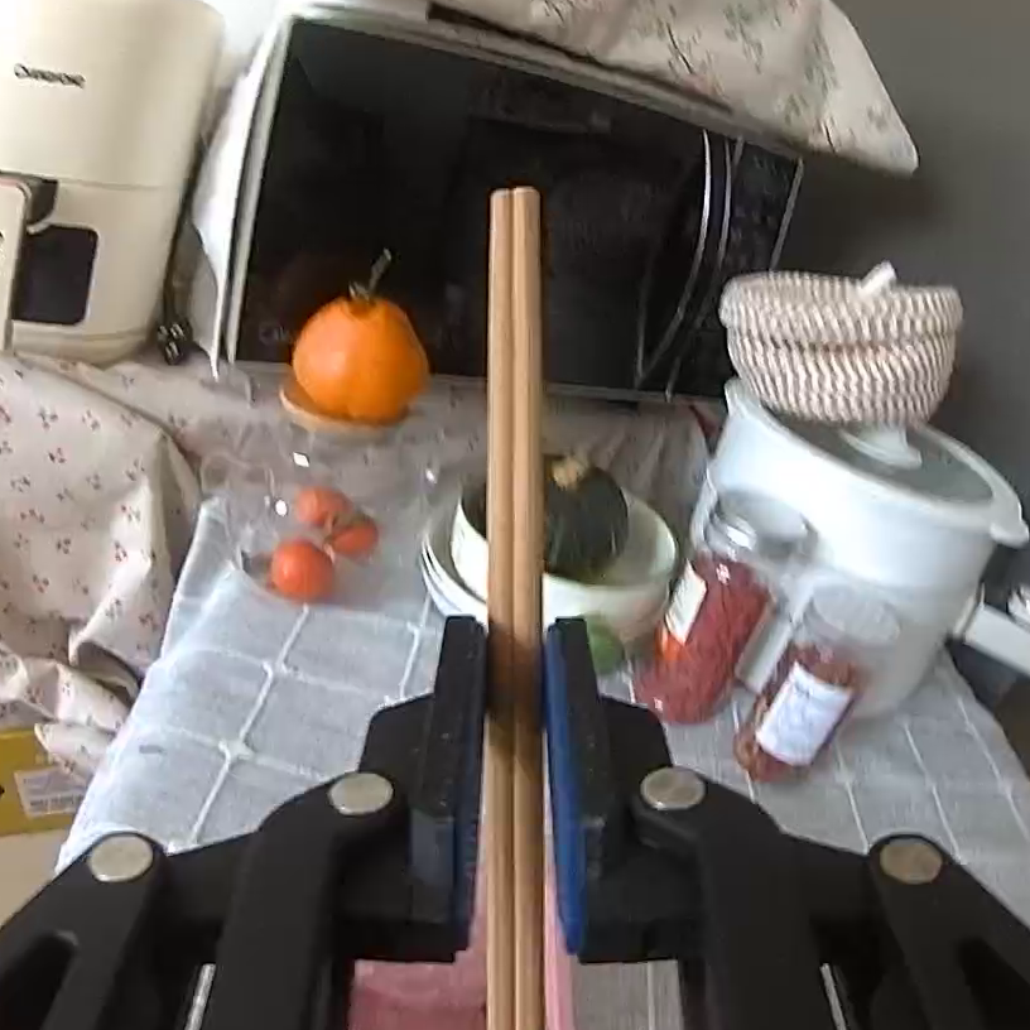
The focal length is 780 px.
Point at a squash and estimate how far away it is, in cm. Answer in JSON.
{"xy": [360, 361], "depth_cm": 43.6}
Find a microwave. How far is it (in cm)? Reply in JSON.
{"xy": [389, 128], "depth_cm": 48.2}
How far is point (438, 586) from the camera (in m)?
0.490
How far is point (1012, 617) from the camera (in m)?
0.461
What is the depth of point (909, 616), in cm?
44.5
